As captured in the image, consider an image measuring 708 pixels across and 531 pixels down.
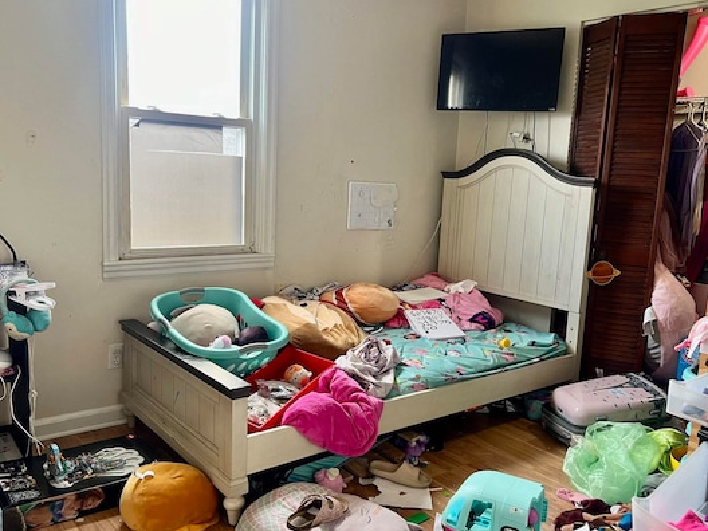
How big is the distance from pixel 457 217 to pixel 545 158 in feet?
2.14

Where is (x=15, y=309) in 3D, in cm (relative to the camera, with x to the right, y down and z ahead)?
(-124, 16, 233)

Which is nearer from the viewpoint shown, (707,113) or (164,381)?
(164,381)

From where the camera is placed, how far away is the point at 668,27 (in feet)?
9.91

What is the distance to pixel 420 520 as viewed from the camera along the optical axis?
229 cm

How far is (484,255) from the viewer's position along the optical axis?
3.81 metres

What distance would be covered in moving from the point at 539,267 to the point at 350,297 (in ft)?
3.57

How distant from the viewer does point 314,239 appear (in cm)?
358

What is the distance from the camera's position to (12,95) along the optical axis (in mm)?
2643

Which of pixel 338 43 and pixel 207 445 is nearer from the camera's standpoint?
pixel 207 445

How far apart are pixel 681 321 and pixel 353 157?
1966 millimetres

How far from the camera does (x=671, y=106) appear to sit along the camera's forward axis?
3.03m

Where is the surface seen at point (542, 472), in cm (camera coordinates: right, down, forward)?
(82, 91, 270)

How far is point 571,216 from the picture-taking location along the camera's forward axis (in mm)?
3343

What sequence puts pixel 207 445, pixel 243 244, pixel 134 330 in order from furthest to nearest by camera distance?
pixel 243 244, pixel 134 330, pixel 207 445

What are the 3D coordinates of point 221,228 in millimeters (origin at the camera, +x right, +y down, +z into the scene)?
(-687, -191, 3300)

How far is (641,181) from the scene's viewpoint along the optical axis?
3161 mm

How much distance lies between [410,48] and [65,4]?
6.34 ft

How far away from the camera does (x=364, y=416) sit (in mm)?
2402

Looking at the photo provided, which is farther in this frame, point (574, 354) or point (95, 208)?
point (574, 354)

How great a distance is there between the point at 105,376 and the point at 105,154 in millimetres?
1039

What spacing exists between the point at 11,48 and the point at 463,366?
7.74 ft

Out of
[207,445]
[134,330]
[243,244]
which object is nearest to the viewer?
[207,445]
